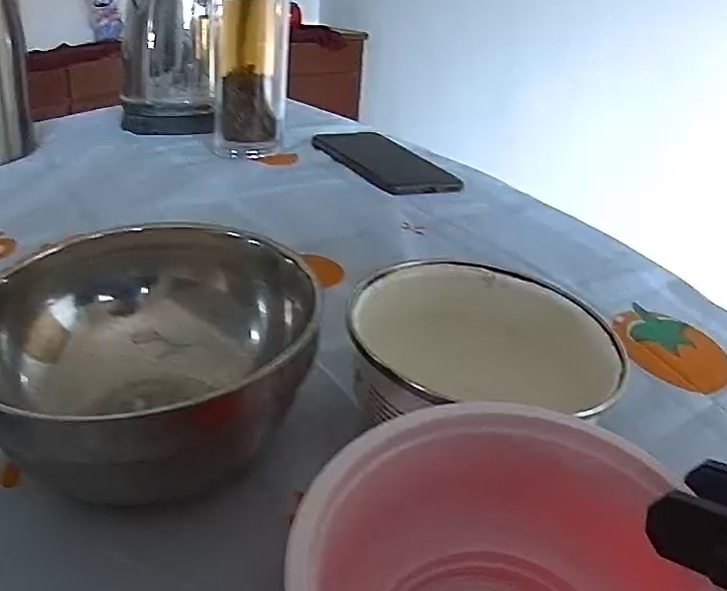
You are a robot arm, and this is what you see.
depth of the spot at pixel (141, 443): 0.149 m
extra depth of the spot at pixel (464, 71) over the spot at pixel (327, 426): 1.837 m
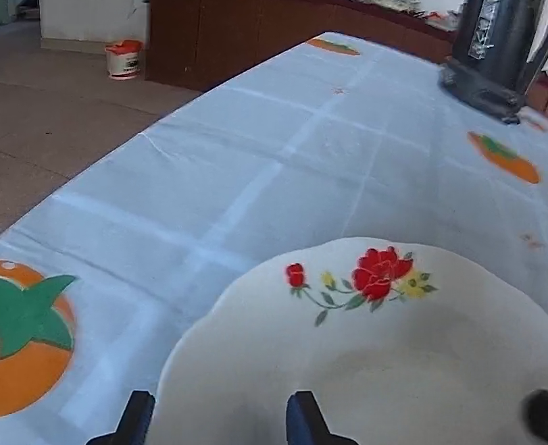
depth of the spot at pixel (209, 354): 0.116 m
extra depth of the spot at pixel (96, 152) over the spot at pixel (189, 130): 1.528 m
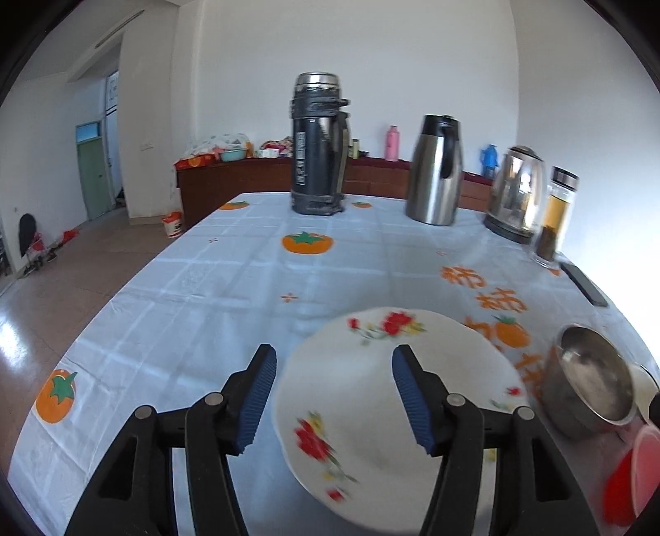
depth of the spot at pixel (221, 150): 2.123 m
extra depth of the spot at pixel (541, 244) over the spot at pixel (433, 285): 0.077 m
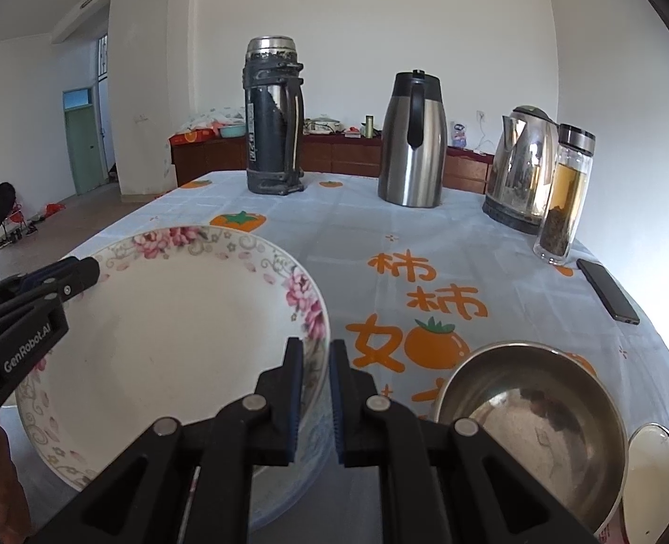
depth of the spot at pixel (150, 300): 0.162 m
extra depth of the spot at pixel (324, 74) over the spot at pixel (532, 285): 1.809 m
